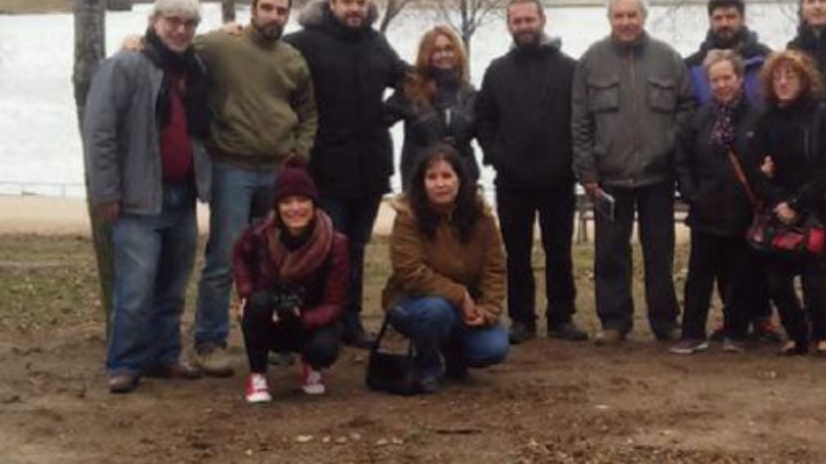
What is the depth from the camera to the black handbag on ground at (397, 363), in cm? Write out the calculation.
Opposite edges: (386, 314), (386, 393)
Physical size across the line of sight ≈ 35.9 cm
Size in pixels = 393 - 314 = 79 px
Focal length ≈ 1410 px
Depth = focal length * physical size / size in pixels = 1410 * 35.9 / 79 = 640.7 cm
